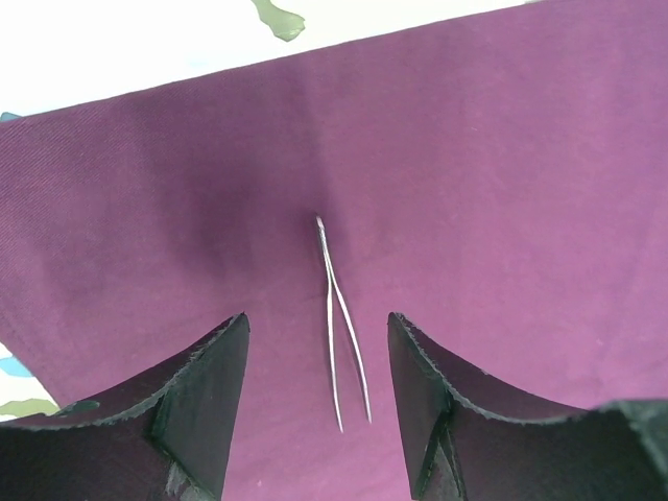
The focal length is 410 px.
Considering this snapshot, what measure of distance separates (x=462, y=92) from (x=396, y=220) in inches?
2.23

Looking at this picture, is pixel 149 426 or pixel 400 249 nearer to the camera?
pixel 149 426

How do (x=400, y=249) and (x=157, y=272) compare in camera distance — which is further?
(x=400, y=249)

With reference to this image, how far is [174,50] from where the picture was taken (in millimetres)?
125

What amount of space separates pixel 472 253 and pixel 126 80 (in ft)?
0.511

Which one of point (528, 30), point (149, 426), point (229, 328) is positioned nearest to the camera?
point (149, 426)

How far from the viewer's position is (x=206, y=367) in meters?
0.100

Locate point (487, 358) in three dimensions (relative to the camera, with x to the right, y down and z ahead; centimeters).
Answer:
(8.5, 6.0, 23.4)

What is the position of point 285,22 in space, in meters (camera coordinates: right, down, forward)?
(-0.018, -0.074, 0.129)

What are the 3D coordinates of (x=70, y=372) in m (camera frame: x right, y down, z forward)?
(-0.114, 0.050, 0.169)

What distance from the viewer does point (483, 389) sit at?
80 millimetres

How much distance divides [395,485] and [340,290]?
0.556 feet

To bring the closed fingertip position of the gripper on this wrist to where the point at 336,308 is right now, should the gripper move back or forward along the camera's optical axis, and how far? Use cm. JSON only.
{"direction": "forward", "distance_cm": 4.1}

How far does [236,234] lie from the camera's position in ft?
0.523

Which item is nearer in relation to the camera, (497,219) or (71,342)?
(71,342)

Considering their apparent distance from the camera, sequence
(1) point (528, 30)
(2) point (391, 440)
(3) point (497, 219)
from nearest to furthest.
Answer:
(1) point (528, 30), (3) point (497, 219), (2) point (391, 440)

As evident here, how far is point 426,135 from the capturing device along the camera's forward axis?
160mm

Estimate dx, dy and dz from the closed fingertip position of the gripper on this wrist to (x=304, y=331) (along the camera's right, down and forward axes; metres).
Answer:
(-0.009, 0.012, 0.042)

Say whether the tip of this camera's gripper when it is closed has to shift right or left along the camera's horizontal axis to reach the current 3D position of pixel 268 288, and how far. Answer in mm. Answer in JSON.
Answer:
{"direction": "left", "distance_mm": 23}

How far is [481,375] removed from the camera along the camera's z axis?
0.090 metres

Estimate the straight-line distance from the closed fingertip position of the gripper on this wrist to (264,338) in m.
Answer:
0.049

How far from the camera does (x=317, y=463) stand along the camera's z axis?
0.788 feet

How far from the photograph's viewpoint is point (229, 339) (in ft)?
0.397

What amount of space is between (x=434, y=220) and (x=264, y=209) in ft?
0.244

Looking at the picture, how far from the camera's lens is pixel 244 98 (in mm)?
137
